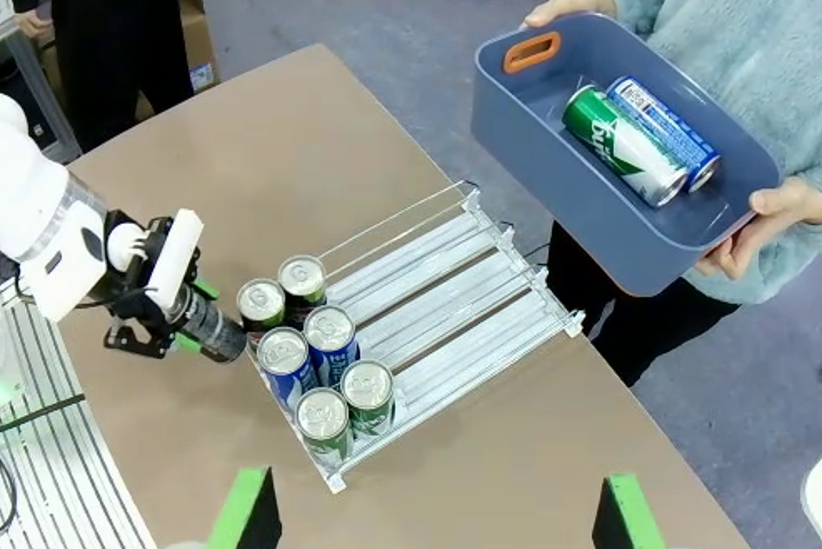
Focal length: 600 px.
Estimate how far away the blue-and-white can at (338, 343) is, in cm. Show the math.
Real size ≈ 4.7 cm
Endpoints: (310, 351), (355, 339)
Apparent size = sqrt((355 - 310)^2 + (351 - 339)^2) = 47 px
Depth = focal length * real size / apparent size = 600 * 4.7 / 47 = 60.0 cm
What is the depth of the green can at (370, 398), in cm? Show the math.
Real size ≈ 4.8 cm
Endpoints: (344, 398), (394, 398)
Apparent size = 394 - 344 = 50 px
Depth = focal length * real size / apparent size = 600 * 4.8 / 50 = 57.6 cm
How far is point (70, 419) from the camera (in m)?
0.800
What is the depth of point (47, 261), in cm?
40.0
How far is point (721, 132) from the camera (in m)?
0.554
